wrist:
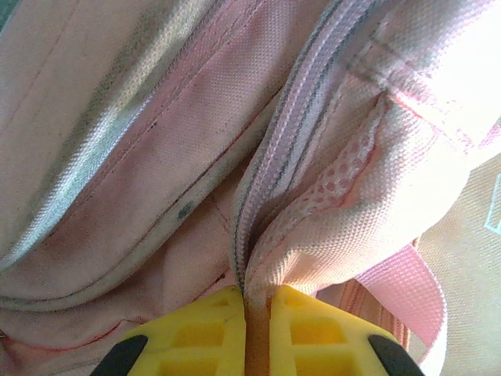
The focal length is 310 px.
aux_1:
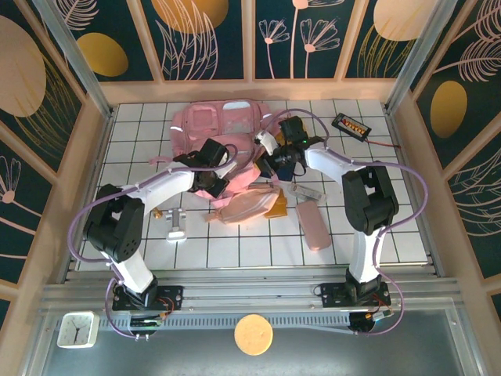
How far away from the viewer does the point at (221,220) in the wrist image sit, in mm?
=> approximately 98 millimeters
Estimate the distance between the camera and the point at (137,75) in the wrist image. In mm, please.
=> approximately 75 millimeters
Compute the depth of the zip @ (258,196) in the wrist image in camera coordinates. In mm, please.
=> approximately 75 millimeters
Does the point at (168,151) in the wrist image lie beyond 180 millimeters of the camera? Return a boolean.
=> false
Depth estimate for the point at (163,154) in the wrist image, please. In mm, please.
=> approximately 89 millimeters
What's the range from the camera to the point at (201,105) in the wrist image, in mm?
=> approximately 84 millimeters
